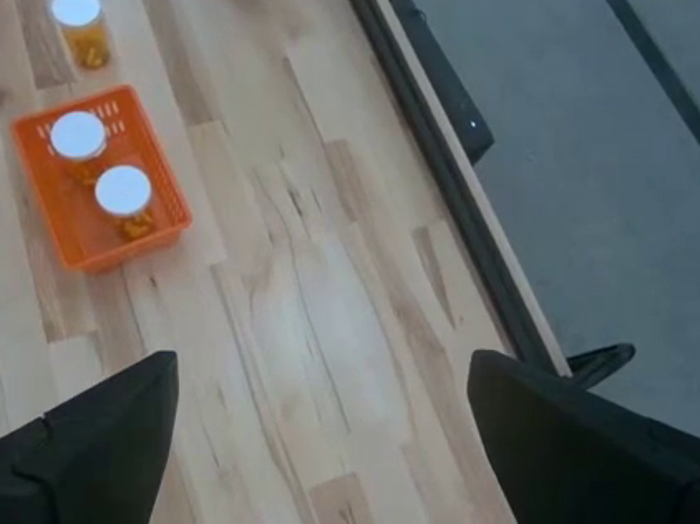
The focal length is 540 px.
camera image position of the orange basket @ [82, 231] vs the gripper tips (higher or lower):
Higher.
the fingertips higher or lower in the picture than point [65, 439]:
Higher.
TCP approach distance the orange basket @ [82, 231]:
389 millimeters.
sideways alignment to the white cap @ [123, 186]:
Left 134 millimeters.
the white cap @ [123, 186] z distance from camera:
445 millimeters.
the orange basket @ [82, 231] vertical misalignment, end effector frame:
Down 79 millimeters.
